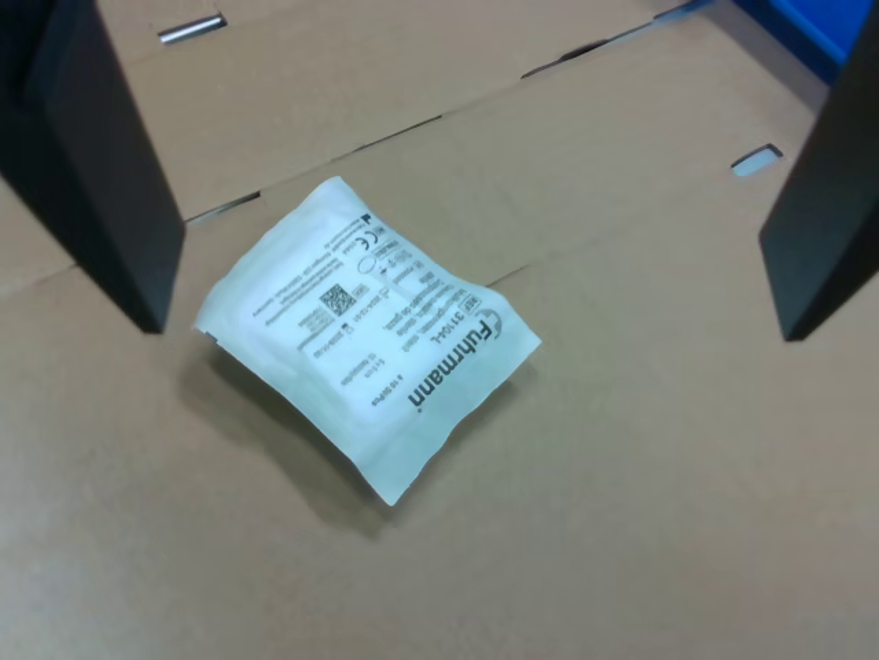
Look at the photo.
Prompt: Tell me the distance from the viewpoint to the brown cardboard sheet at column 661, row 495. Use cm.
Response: Close to 26.8 centimeters.

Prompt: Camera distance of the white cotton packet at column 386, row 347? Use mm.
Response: Around 243 millimeters.

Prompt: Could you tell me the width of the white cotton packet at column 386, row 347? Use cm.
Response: Maybe 8.1 centimeters.

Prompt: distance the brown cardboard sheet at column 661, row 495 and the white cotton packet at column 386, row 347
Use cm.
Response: Around 10.0 centimeters, point to point.

